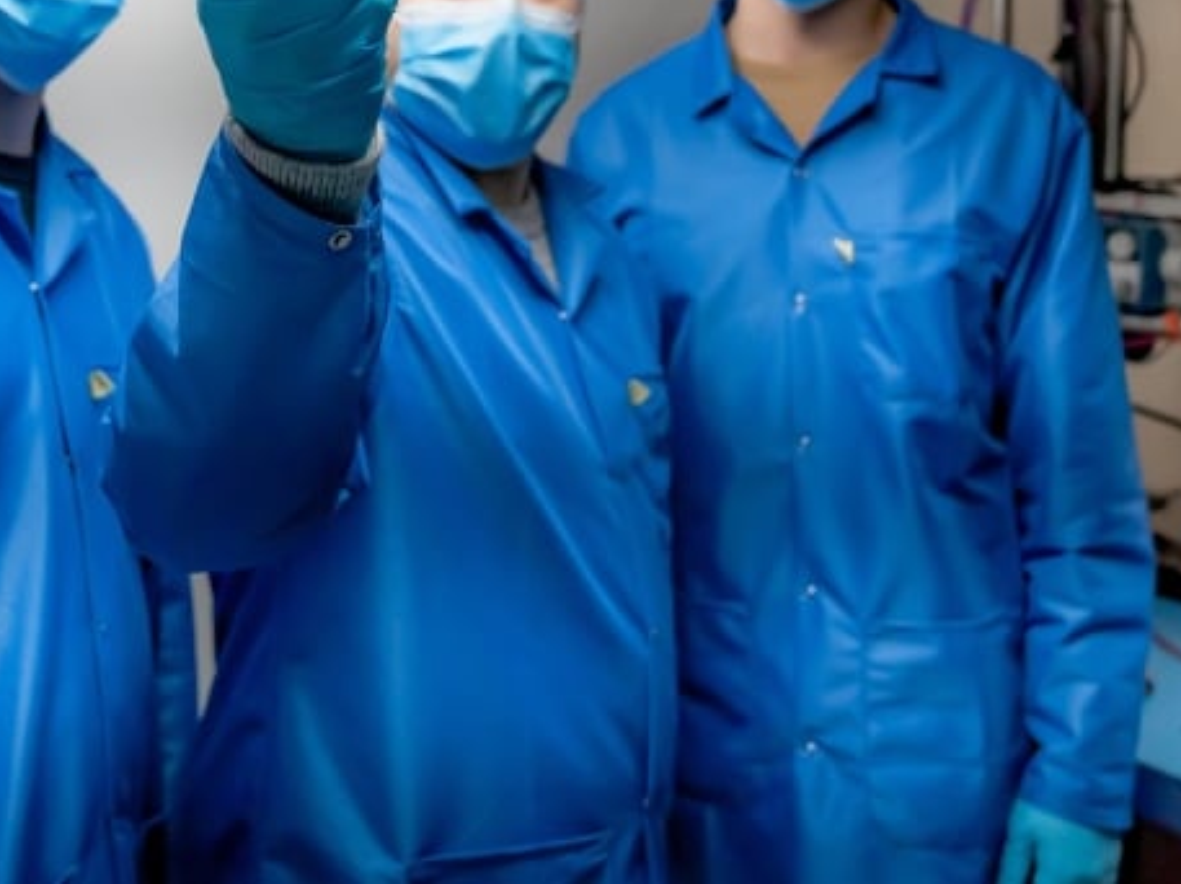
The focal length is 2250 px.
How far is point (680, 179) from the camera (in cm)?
185.6
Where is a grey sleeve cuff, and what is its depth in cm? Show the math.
Pixel: (311, 177)
Edges: (228, 140), (365, 192)
Apparent size = √((365 − 228)² + (192 − 140)²) = 147 px
Real size ≈ 8.1 cm
Distance from the camera = focal length × real size / apparent size = 2250 × 8.1 / 147 = 124.0 cm
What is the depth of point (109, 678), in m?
1.548
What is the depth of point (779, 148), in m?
1.826
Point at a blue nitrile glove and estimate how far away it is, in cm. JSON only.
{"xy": [295, 6], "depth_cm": 115.8}
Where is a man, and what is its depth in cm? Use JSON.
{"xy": [412, 412], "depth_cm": 150.4}
